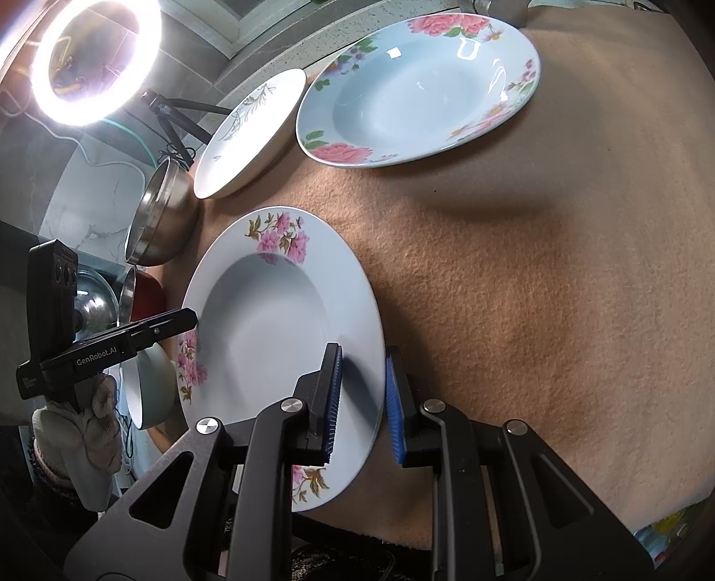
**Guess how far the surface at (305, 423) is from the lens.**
roughly 74 mm

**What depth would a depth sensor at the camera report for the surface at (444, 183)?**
roughly 143 mm

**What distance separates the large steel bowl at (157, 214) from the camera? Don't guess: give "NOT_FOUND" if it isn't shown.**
roughly 229 mm

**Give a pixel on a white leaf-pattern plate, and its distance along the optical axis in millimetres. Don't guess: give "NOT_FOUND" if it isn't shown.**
(250, 134), 290 mm

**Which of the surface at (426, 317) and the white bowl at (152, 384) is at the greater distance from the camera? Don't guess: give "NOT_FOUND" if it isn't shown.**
the white bowl at (152, 384)

